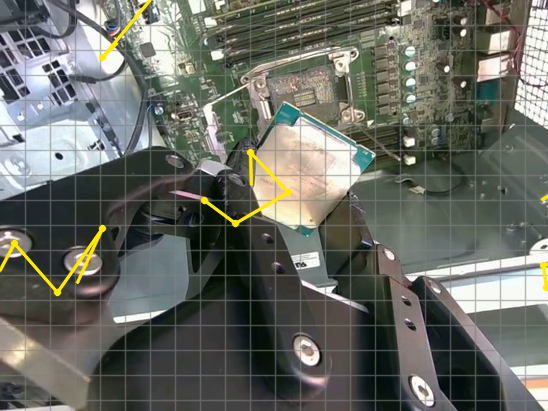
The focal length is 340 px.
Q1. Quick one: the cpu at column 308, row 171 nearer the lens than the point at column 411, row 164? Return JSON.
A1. {"estimate": true}

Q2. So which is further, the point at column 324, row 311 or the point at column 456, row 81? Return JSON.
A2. {"estimate": "point at column 456, row 81"}

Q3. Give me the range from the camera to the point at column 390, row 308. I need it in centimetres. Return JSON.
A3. {"estimate_cm": 8.7}

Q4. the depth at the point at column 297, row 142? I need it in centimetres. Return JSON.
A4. {"estimate_cm": 13.3}

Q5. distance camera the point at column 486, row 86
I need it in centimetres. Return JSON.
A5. {"estimate_cm": 28.9}

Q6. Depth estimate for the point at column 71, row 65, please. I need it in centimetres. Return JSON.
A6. {"estimate_cm": 30.5}

